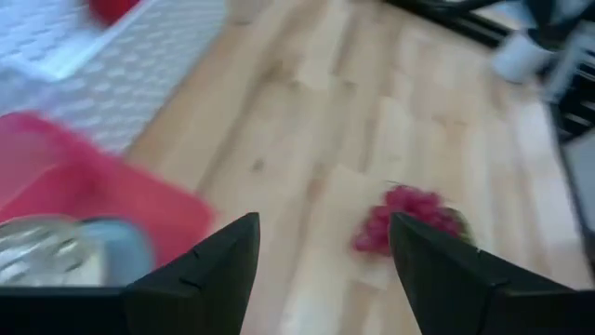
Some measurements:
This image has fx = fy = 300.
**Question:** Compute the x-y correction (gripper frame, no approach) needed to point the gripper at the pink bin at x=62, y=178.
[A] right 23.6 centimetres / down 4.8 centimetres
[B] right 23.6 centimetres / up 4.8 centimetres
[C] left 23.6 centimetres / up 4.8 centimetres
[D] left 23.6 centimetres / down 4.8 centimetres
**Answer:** D

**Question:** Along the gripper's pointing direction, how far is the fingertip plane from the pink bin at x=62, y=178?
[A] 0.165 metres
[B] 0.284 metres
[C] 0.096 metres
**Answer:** A

